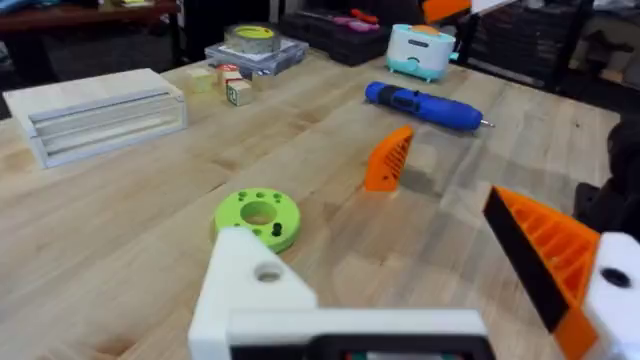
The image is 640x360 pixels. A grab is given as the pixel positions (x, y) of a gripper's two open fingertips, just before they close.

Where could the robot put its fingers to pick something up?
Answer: [[363, 145], [421, 153]]

